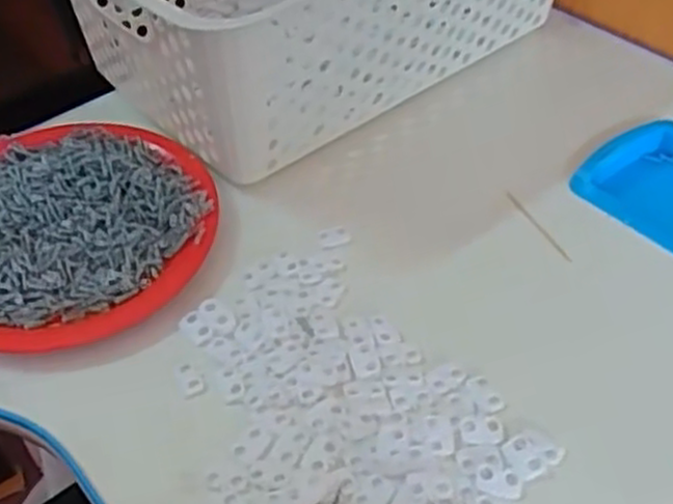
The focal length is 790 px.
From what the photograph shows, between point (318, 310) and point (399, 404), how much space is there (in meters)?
0.066

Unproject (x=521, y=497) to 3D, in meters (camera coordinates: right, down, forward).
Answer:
(0.073, 0.098, 0.320)

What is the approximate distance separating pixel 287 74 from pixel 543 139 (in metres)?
0.163

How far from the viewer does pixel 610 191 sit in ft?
1.494

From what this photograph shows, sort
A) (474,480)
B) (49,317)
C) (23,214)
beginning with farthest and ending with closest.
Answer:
(23,214) > (49,317) > (474,480)

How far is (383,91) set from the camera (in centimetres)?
47.6

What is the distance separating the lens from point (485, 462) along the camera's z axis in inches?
12.95

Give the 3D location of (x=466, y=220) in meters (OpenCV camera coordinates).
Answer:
(0.068, -0.017, 0.431)

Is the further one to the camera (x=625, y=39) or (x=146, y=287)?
(x=625, y=39)

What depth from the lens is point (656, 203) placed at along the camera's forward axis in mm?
481

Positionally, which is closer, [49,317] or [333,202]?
[49,317]

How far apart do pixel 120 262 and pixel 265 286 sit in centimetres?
7.7

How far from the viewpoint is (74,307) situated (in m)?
0.385

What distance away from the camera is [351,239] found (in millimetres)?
423

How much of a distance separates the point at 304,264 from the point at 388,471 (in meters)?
0.122

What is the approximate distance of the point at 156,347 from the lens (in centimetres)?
37.1

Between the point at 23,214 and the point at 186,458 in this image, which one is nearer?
the point at 186,458

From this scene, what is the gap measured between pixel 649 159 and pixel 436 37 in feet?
0.473

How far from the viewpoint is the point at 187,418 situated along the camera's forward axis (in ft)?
1.140

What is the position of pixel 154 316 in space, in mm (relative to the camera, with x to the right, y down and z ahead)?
(-89, 32, 378)

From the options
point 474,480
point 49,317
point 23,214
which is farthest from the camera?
point 23,214

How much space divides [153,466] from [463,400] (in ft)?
0.452

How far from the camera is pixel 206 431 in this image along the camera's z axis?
34.2cm
